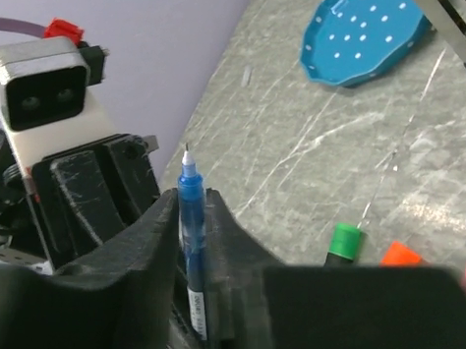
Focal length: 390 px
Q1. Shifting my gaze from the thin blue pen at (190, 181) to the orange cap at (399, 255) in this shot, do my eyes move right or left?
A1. Right

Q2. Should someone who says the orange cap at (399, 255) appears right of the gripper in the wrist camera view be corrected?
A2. No

